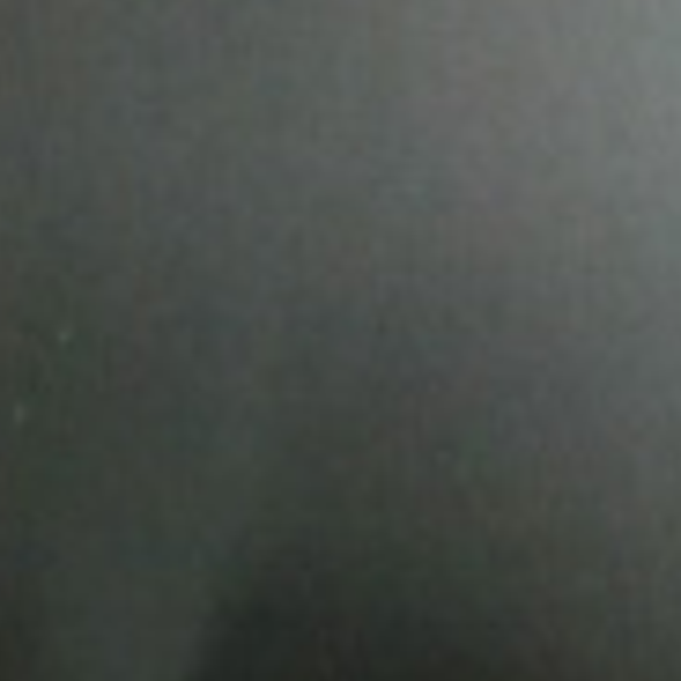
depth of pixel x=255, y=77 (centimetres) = 8.4
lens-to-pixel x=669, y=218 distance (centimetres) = 8.7
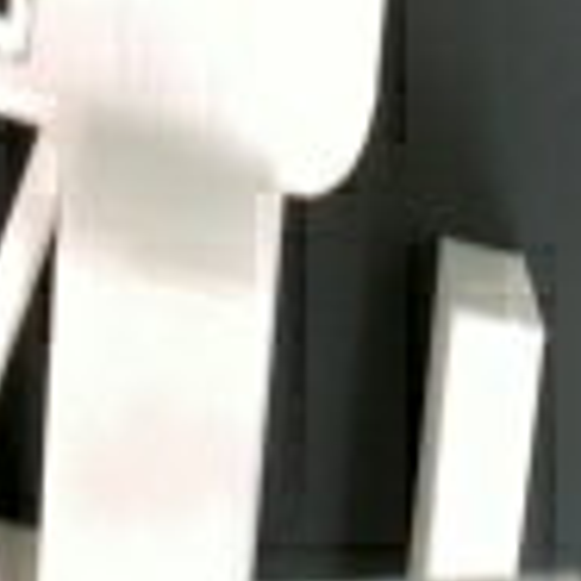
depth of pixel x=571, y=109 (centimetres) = 23.2
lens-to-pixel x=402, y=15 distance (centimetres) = 23.0
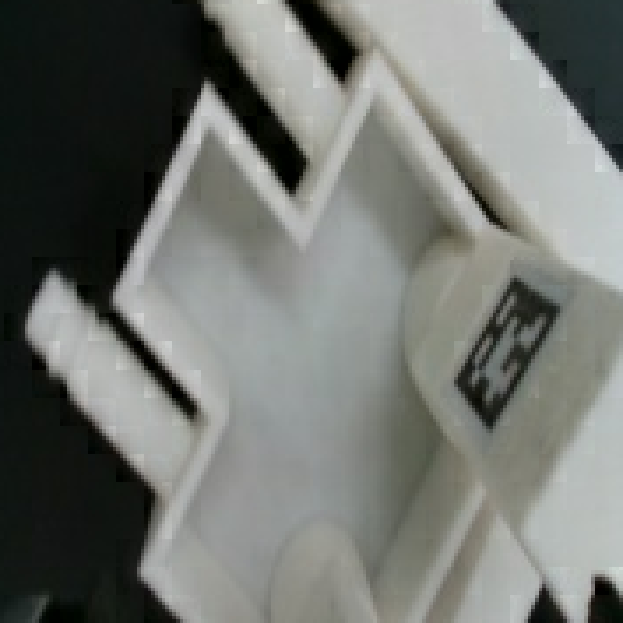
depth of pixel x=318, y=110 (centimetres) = 15.2
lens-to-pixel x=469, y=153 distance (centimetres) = 15.1
